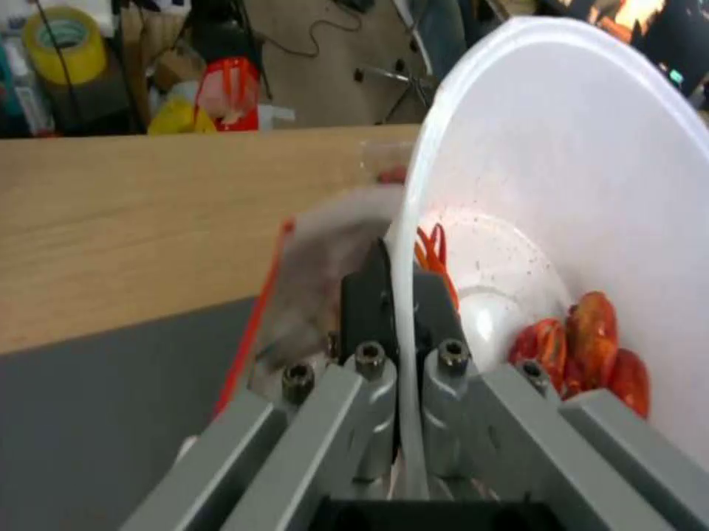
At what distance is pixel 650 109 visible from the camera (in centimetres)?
18.5

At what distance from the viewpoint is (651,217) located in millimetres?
201

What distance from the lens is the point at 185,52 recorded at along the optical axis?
1.36 meters

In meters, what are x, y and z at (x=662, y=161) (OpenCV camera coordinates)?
(0.166, -0.043, 0.191)

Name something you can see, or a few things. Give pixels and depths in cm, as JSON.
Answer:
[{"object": "thin bowl wall", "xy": [560, 168], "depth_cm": 21.3}, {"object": "shells", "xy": [587, 350], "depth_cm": 19.9}]

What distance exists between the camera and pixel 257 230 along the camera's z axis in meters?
0.54

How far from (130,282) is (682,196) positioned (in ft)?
1.71

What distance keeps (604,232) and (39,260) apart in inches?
22.44

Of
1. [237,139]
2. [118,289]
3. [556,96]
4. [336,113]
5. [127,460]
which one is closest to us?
[556,96]

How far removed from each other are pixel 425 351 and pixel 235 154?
55.0 centimetres

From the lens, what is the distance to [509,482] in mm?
81

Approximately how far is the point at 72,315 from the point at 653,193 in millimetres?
539

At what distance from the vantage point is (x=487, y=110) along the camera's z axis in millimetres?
189

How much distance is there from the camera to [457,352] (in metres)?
0.10

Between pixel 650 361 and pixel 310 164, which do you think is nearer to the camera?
pixel 650 361

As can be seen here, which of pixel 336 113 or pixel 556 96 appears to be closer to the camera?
pixel 556 96

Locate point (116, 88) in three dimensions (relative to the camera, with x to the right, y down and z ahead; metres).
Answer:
(-0.491, -0.280, 0.735)

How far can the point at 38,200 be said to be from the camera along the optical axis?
0.46 meters
